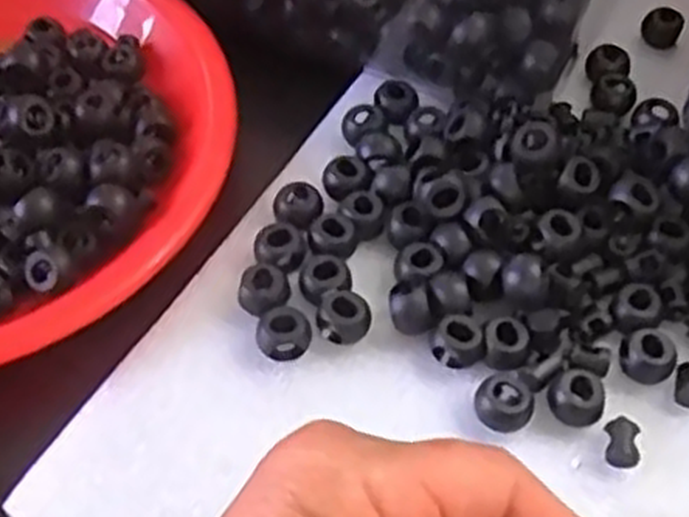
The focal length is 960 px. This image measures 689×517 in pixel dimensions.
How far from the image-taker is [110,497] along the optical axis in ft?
0.921

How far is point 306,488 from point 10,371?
0.131m

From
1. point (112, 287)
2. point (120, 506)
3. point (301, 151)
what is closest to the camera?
point (120, 506)

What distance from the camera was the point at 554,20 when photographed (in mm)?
376

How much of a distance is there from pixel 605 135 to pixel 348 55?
0.359ft

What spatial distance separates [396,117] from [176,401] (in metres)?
0.143

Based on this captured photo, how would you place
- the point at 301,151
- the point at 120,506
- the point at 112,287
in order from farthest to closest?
the point at 301,151 → the point at 112,287 → the point at 120,506

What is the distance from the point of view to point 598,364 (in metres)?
0.310

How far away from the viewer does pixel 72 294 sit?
0.311 m

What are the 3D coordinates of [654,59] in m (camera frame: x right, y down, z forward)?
(0.134, -0.086, 0.418)

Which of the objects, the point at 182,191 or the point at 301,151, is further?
the point at 301,151

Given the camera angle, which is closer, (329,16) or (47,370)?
(47,370)

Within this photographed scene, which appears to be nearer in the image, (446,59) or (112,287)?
(112,287)

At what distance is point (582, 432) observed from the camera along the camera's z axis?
301 millimetres

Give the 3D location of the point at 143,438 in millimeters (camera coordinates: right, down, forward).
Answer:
(-61, 55, 292)

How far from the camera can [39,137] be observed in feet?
1.157

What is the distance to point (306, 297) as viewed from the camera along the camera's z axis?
322 mm

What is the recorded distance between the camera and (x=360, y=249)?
1.114ft

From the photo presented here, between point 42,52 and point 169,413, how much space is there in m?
0.175

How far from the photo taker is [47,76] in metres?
0.377

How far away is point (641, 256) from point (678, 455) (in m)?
0.067

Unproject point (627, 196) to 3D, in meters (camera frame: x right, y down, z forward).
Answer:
(0.098, -0.021, 0.334)
